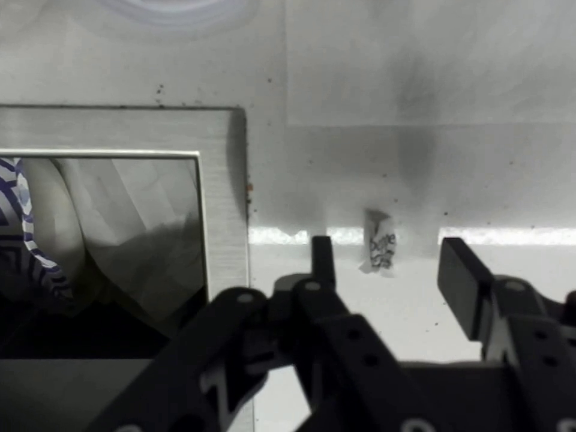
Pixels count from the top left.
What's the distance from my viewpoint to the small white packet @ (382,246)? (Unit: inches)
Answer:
7.1in.
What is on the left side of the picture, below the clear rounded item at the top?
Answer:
It is a square opening with a metallic rim and some items inside it.
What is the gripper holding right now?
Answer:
Nothing
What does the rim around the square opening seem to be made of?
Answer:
It seems to be made of metal.
